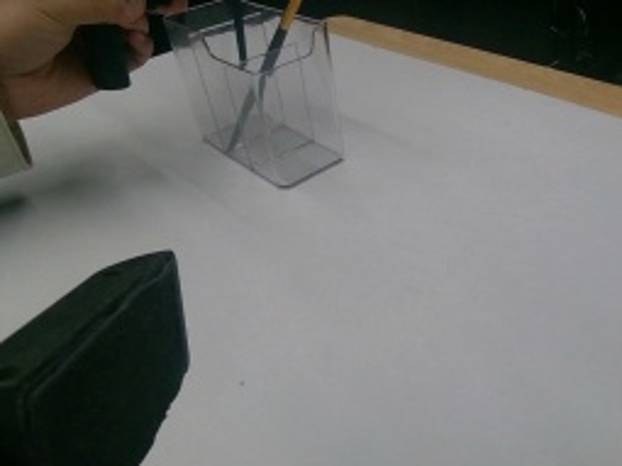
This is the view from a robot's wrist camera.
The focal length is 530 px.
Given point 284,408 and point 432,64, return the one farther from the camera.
point 432,64
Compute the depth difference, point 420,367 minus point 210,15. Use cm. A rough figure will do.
-19
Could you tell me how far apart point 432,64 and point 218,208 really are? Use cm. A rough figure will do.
29
